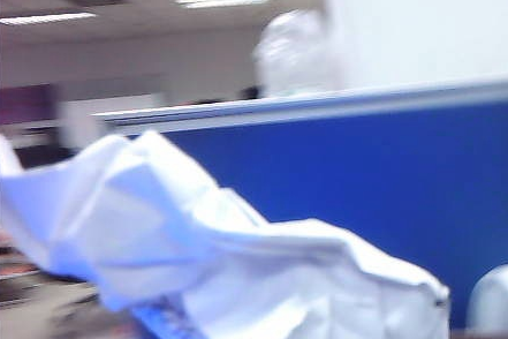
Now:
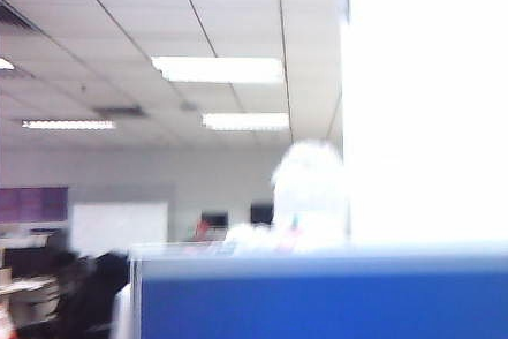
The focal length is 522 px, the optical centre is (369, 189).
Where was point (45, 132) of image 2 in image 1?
[20, 27]
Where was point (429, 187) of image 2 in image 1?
[422, 47]
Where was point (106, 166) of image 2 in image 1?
[90, 58]
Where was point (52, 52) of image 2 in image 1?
out of view
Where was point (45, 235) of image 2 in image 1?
[40, 134]
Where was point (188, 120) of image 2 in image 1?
[167, 1]
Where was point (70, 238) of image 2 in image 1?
[65, 135]
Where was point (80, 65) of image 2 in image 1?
out of view
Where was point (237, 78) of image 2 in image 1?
out of view
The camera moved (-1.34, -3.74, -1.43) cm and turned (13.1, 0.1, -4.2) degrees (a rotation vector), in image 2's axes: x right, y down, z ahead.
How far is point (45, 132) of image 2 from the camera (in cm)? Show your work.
Match in image 1: (20, 27)
Lens distortion: small
With the camera's turn undone = (20, 27) rotated by (-13.1, -0.1, 4.2) degrees = (43, 127)
Parallax in y = 127 - 132 = -5 px, too small to triangulate
Depth by eye: about 496.1 cm
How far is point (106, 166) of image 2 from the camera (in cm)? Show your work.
Match in image 1: (90, 58)
Lens distortion: small
With the camera's turn undone = (90, 58) rotated by (-13.1, -0.1, 4.2) degrees = (104, 161)
Parallax in y = 161 - 166 = -5 px, too small to triangulate
Depth by eye: about 494.8 cm
